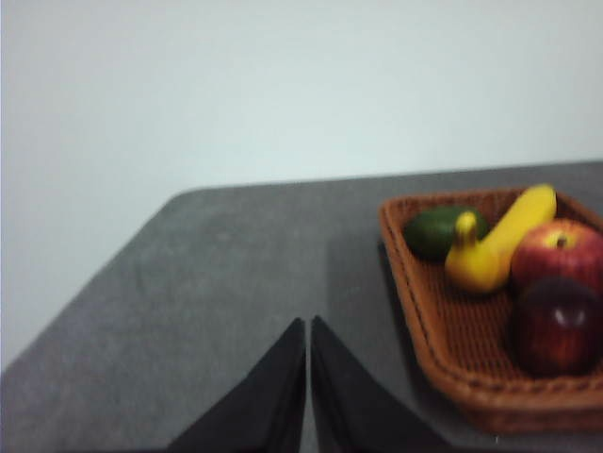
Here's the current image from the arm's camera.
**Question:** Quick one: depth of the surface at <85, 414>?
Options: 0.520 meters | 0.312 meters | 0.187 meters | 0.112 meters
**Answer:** 0.312 meters

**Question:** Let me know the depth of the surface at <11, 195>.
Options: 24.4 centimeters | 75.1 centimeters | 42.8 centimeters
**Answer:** 75.1 centimeters

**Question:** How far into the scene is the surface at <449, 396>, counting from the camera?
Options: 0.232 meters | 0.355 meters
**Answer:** 0.232 meters

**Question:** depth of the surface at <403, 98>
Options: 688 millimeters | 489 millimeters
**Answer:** 688 millimeters

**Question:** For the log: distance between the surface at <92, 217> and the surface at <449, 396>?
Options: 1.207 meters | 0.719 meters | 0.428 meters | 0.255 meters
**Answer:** 0.719 meters

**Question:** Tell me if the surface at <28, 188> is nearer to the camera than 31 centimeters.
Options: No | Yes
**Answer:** No

